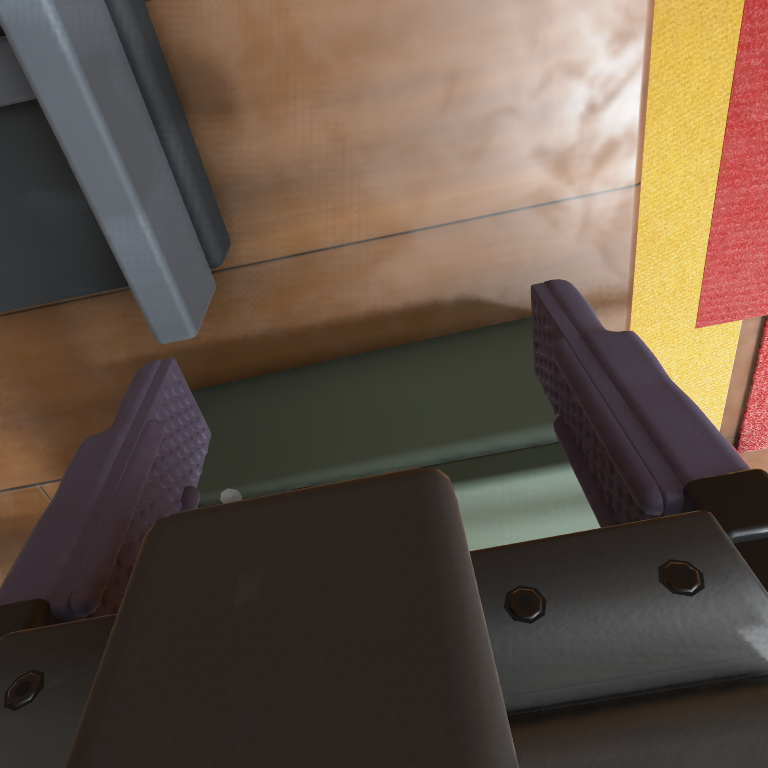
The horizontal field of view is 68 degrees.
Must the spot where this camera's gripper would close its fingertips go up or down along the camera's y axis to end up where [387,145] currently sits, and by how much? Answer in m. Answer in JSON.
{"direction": "up", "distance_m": 0.127}

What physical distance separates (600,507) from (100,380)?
1.213ft

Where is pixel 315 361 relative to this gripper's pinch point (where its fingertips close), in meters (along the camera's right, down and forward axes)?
(-0.041, -0.010, 0.240)

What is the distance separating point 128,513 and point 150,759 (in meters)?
0.079

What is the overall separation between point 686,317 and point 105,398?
1144mm

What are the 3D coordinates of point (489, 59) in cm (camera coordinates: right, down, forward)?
(5.5, -16.9, 29.8)

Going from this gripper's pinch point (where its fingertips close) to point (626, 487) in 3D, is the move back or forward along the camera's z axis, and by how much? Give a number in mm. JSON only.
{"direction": "back", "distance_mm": 57}

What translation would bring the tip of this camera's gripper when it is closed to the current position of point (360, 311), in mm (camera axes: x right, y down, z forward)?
(-9, -42, 220)

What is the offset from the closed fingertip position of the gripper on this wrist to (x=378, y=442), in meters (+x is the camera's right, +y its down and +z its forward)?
(0.003, 0.038, 0.159)

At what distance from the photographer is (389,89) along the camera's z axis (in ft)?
0.994

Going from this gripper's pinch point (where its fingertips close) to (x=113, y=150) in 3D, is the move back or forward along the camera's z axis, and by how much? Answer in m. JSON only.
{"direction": "forward", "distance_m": 0.076}

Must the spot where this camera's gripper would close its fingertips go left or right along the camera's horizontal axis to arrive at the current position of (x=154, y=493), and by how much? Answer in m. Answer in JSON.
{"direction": "left", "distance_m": 0.044}

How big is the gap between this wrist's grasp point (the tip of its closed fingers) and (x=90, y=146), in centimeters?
16.2

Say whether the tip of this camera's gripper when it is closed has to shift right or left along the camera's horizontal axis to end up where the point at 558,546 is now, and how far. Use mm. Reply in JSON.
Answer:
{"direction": "right", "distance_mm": 28}

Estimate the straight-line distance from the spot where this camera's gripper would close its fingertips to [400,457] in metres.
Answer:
0.155

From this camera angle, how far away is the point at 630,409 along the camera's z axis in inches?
4.05

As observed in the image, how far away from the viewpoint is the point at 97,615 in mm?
98

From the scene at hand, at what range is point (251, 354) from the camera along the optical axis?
0.391 meters

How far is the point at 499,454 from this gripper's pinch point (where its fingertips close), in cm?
15.8

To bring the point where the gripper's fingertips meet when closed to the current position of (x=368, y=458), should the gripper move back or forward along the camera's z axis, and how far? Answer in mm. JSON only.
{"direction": "forward", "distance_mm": 151}
